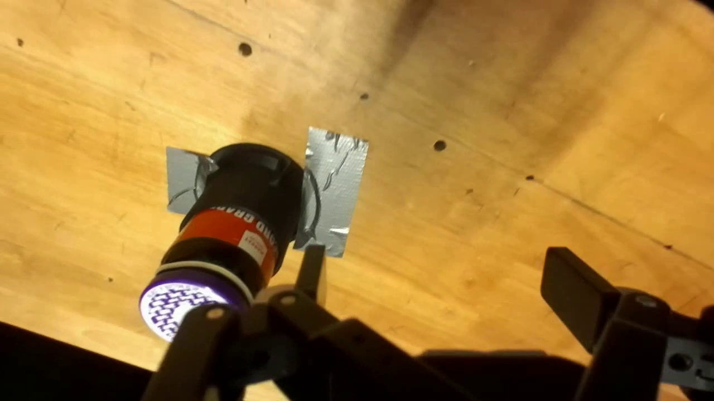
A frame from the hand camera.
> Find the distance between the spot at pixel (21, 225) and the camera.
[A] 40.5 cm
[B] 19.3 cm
[A]
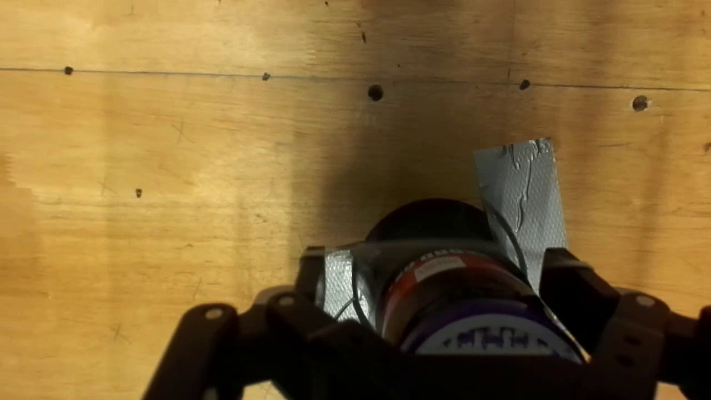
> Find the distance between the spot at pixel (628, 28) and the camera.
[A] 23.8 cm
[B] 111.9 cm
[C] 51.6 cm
[A]
